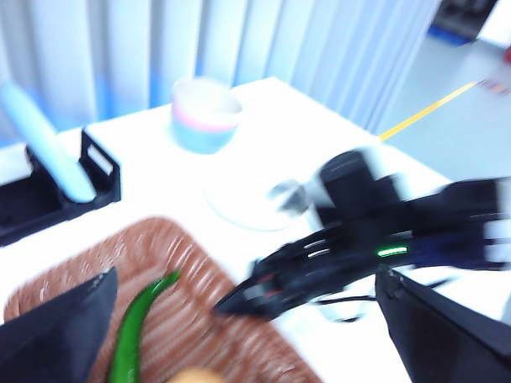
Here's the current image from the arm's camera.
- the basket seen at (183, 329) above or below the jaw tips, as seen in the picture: Below
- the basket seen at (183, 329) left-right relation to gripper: Left
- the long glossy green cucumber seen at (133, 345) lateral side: Left
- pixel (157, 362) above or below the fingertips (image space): Below
